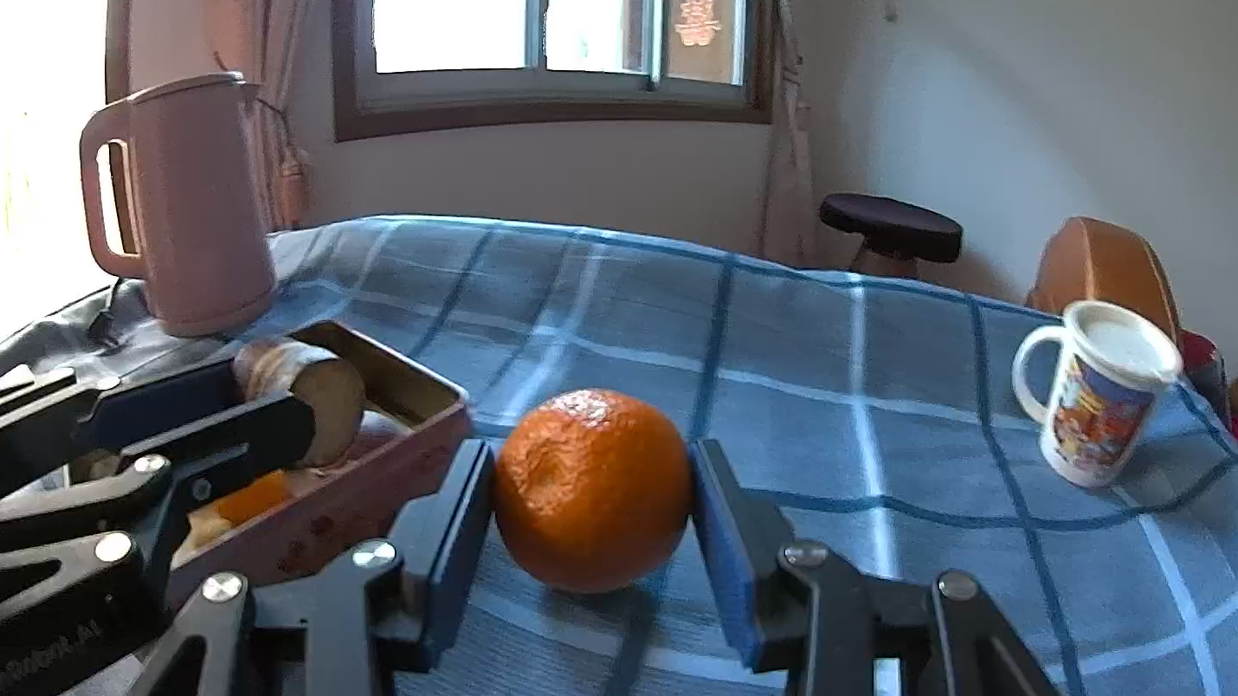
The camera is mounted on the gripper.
Prompt: How wide should I open the fingers to get around the large orange, in centimetres? Round it. Format: JSON
Response: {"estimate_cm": 4}

